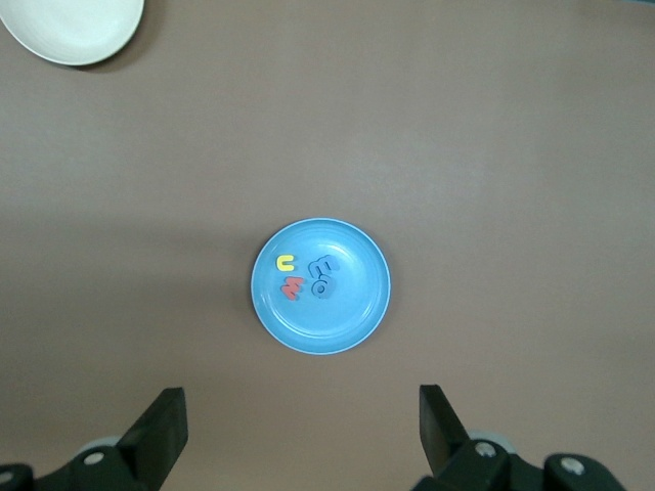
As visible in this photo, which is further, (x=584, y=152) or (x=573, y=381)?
(x=573, y=381)

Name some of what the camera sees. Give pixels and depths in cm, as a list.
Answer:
- blue plate (353, 307): 57.9 cm

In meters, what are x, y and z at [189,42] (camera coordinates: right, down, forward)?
(-0.194, -0.284, 0.544)

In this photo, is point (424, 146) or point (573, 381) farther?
point (573, 381)

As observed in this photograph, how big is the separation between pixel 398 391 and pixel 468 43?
0.513 metres

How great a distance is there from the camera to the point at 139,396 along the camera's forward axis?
0.598 metres

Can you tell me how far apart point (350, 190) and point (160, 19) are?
352 mm

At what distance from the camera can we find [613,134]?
0.561 m

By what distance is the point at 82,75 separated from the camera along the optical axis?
547 millimetres

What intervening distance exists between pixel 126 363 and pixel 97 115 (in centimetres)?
36.5

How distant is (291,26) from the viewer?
1.781ft

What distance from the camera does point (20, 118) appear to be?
1.813ft

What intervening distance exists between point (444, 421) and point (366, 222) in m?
0.461

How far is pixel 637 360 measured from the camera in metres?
0.597

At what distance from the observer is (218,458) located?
2.000 feet

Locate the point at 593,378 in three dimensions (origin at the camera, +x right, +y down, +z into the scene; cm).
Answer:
(40.2, 20.2, 59.9)

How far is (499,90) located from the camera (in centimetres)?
55.4
